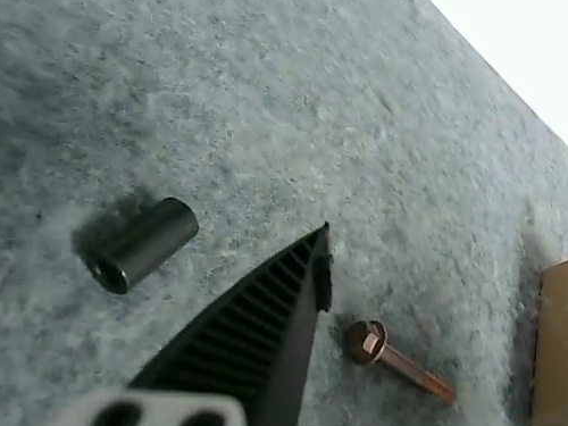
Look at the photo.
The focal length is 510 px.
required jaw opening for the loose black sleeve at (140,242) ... 2 centimetres
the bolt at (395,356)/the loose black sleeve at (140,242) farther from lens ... The bolt
